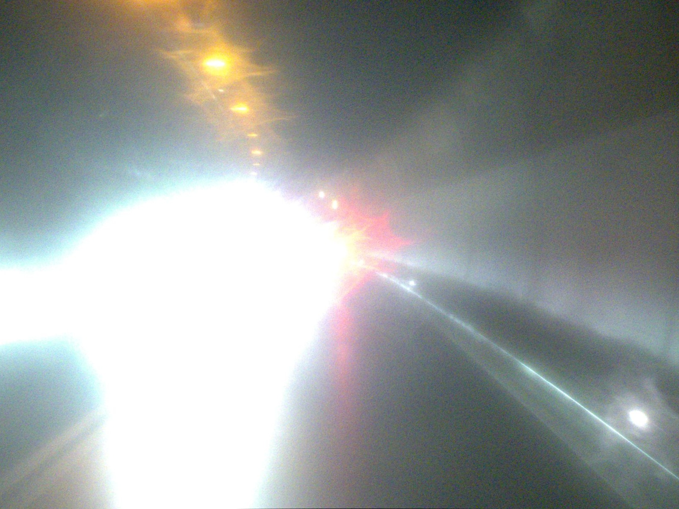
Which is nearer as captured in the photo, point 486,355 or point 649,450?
point 649,450

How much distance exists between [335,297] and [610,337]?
12634mm

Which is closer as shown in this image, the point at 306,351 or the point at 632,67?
the point at 632,67

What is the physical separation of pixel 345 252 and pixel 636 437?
19764 millimetres

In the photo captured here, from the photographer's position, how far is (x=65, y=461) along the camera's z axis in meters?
9.09

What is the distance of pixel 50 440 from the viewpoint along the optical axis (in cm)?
975

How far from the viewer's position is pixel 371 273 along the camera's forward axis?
2964cm

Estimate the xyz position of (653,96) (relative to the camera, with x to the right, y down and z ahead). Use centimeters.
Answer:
(343, -171, 1584)

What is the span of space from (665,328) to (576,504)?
7012mm

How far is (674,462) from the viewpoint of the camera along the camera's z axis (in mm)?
8932

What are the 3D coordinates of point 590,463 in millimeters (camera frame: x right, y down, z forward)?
(1691, 1402, 9795)

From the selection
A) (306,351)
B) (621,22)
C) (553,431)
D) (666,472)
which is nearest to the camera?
(666,472)

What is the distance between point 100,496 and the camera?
8.71 meters

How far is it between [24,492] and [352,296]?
21199 millimetres

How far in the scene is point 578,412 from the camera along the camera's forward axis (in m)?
11.7

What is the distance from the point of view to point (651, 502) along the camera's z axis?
8102mm

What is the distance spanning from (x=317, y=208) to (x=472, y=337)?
10099 millimetres

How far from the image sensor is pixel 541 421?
11.2 metres

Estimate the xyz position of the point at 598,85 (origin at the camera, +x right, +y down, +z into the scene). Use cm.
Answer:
(336, -218, 1888)

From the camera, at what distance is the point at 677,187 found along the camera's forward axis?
15.1 meters

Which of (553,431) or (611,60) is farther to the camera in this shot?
(611,60)

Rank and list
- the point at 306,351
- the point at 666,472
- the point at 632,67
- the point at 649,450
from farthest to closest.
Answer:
the point at 306,351
the point at 632,67
the point at 649,450
the point at 666,472

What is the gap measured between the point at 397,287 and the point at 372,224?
1.38m
